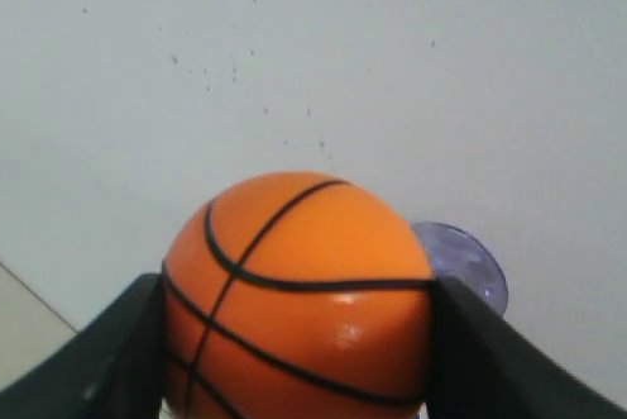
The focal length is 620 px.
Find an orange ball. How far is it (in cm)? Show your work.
Location: (296, 277)
Endpoints: (167, 327), (427, 327)
Span in the image = 427 - 167 = 260 px
True span ~ 4.4 cm
Depth = focal length * true span / span in the image = 620 * 4.4 / 260 = 10.5 cm
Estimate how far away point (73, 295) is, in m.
0.42
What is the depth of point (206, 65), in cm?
25.1
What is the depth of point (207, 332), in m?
0.10
